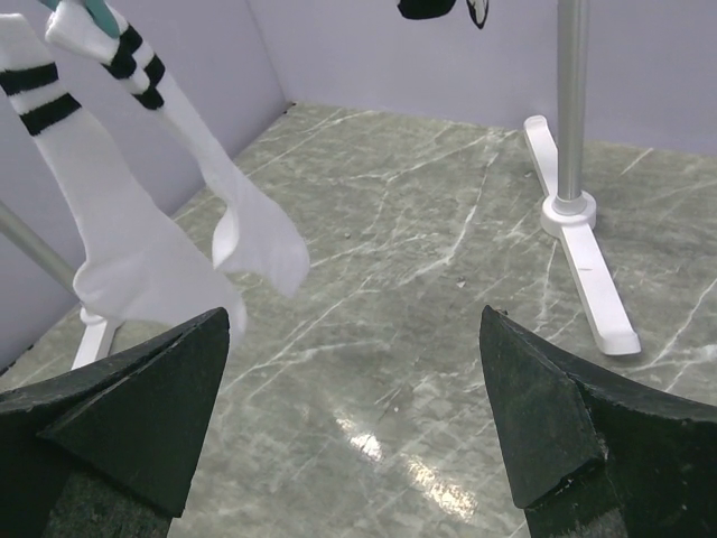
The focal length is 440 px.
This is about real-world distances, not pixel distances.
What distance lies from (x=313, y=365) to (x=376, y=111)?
19.70 inches

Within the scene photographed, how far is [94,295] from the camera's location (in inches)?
10.27

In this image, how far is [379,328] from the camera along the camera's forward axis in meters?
0.490

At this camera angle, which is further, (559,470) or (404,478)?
(404,478)

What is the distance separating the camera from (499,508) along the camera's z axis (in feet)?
1.148

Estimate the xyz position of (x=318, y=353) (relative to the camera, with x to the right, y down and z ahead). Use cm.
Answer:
(-5.4, 9.6, 48.9)

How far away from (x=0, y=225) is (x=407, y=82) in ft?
1.920

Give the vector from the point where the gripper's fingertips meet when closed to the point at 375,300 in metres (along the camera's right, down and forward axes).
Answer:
(0.016, 0.021, 0.367)

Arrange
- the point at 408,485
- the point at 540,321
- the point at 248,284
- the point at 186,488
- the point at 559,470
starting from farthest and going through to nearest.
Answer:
the point at 248,284, the point at 540,321, the point at 408,485, the point at 186,488, the point at 559,470

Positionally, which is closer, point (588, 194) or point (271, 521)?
point (271, 521)

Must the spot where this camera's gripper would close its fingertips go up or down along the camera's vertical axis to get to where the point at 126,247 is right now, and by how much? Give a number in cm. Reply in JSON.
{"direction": "up", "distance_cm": 3.0}

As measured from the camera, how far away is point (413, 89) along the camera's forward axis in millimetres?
721

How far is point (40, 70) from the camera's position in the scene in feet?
0.706

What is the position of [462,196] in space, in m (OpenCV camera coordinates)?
(0.127, -0.094, 0.590)

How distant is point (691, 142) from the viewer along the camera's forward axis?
1.745ft

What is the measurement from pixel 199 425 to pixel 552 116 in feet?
2.062

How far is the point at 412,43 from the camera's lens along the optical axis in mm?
664

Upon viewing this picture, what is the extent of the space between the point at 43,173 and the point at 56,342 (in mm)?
241

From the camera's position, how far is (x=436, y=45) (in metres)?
0.644

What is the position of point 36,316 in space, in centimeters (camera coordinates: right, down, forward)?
(-50.2, 7.6, 66.1)

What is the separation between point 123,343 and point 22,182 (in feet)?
0.882

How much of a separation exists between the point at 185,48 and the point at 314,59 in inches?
8.71

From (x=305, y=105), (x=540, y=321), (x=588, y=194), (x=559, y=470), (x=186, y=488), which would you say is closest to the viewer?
(x=559, y=470)

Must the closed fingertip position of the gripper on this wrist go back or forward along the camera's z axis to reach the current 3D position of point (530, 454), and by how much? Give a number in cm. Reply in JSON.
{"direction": "back", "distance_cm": 4.7}

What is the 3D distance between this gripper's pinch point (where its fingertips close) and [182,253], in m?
0.187

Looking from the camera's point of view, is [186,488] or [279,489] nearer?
[186,488]

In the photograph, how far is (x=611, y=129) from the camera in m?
0.578
